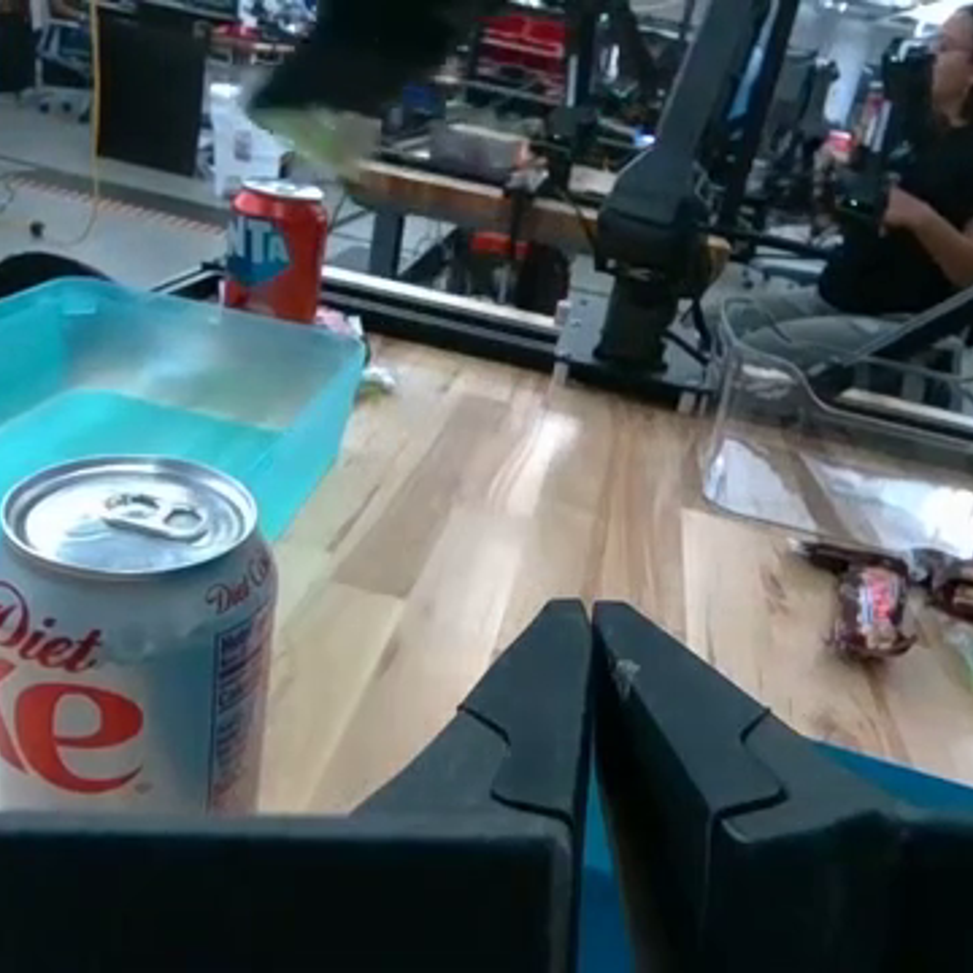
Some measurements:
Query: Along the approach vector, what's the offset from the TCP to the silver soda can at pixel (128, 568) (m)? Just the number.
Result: 0.067
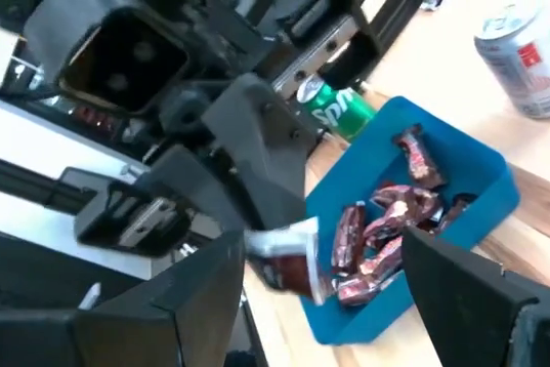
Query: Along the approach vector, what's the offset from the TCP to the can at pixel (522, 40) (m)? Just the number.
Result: 0.189
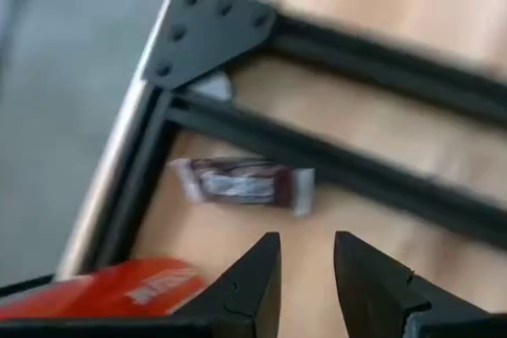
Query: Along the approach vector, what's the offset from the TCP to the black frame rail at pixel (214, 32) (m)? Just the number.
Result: 0.100
